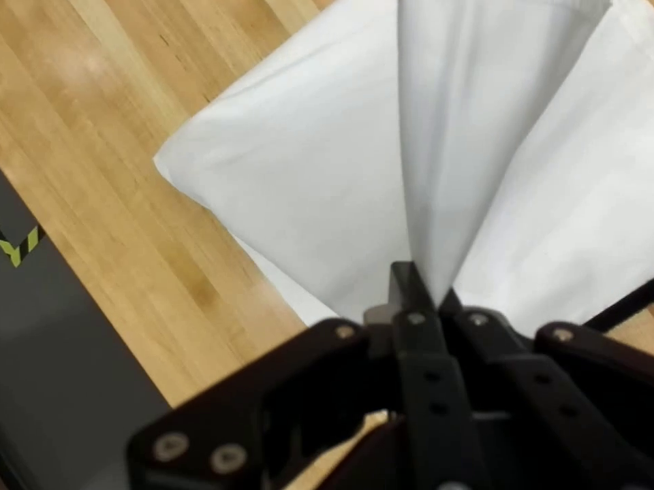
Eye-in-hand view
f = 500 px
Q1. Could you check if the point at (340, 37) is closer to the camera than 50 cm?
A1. yes

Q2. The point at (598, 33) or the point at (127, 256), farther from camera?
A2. the point at (127, 256)

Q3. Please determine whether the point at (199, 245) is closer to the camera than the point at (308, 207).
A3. no

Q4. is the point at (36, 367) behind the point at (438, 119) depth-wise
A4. yes

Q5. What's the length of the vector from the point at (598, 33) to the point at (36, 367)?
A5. 231.7 cm

